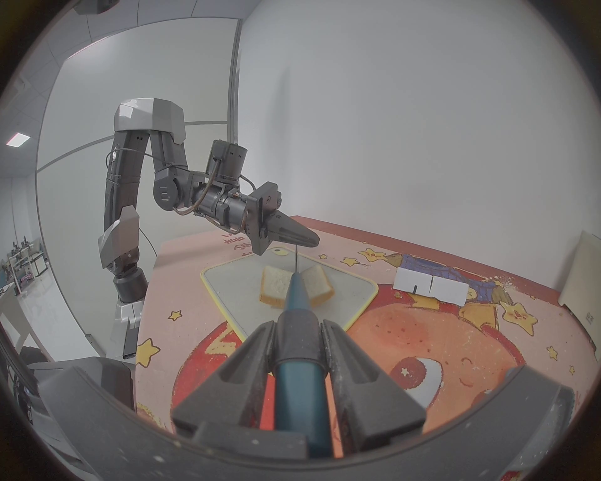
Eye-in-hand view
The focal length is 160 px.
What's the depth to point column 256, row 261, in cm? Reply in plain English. It's roughly 32.7 cm from the lens.
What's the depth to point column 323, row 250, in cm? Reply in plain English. It's roughly 38.6 cm from the lens.
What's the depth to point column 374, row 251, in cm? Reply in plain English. It's roughly 37.1 cm from the lens.
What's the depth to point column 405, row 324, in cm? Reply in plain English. It's roughly 15.9 cm from the lens.
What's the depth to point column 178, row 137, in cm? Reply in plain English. It's roughly 21.2 cm from the lens.
